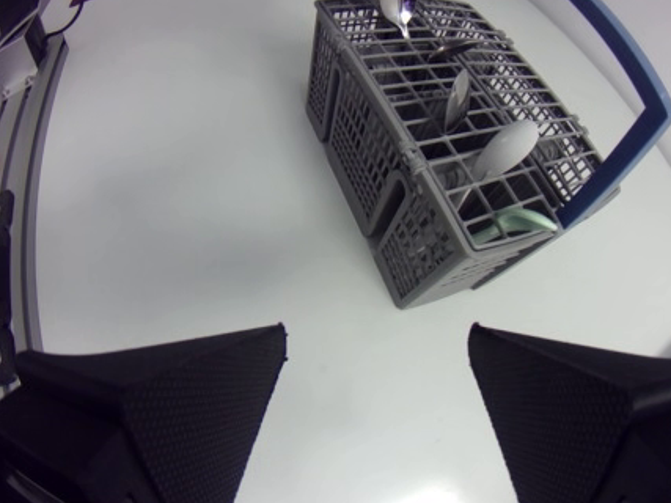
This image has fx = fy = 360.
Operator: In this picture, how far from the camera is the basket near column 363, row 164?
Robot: 24.0 cm
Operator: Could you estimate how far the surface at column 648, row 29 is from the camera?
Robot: 35.0 cm
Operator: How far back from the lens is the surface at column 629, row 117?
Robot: 44.0 cm
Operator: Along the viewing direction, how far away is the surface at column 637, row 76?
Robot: 9.5 cm
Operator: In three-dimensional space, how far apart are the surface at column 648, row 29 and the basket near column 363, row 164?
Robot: 62.9 cm
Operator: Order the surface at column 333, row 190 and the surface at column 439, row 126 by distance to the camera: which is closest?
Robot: the surface at column 439, row 126
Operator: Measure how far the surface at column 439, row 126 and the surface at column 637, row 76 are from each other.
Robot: 10.8 cm
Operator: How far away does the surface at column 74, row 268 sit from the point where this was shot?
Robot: 23.9 cm
